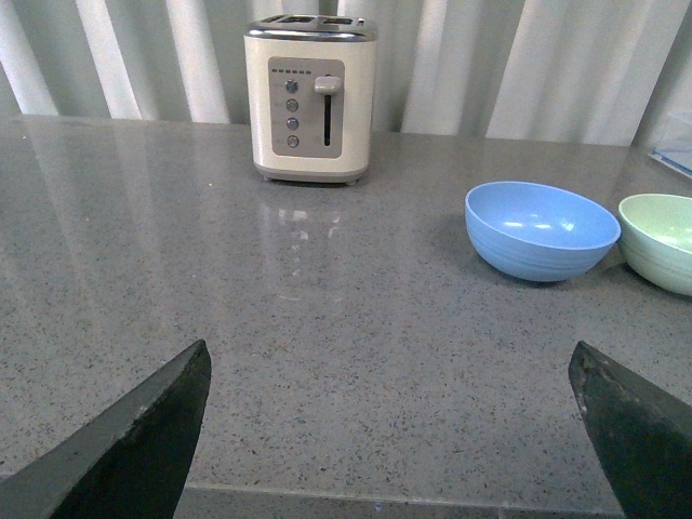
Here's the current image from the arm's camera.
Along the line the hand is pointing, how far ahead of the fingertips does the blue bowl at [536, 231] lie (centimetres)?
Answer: 32.1 cm
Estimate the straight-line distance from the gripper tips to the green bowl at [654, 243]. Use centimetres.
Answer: 36.3 cm
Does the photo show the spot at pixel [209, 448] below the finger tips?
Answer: yes
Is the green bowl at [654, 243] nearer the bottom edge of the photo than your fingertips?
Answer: no
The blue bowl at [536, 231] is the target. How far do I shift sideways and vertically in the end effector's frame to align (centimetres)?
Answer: right by 18.7 cm, then down by 12.0 cm
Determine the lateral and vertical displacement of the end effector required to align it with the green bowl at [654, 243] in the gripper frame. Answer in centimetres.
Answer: right by 25.2 cm, then down by 9.5 cm
